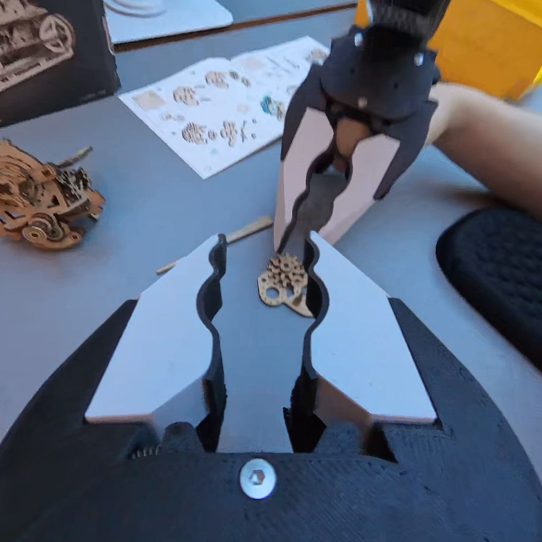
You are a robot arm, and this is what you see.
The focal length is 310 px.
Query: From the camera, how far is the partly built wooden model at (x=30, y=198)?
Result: 18.9 centimeters
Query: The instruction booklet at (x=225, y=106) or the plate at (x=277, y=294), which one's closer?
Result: the plate
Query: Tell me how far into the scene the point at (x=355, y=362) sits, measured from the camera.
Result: 7.5 centimeters
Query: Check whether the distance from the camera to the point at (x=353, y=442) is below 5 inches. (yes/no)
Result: yes
